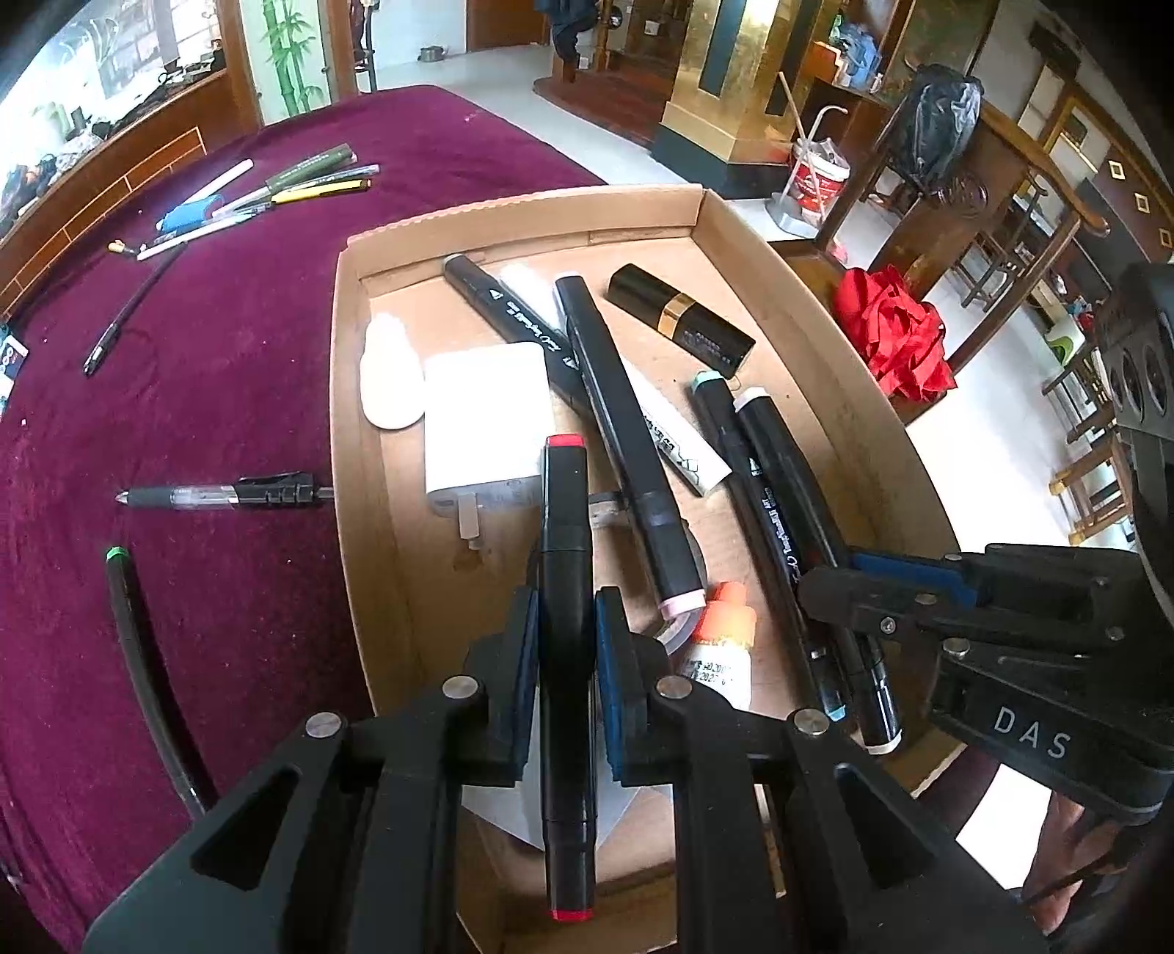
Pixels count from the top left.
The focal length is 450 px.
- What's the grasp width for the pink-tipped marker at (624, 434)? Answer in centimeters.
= 1.5
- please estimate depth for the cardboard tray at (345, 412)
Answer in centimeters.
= 15.2
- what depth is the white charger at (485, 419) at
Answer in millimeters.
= 153
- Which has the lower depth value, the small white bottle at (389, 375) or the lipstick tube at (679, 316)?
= small white bottle
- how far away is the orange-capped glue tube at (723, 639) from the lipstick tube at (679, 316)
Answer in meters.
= 0.138
